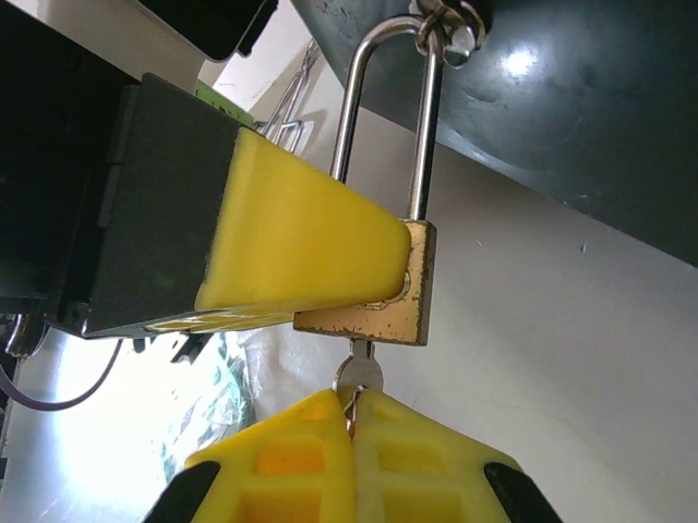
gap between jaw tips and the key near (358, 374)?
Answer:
0.010 meters
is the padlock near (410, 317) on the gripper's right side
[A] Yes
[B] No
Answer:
A
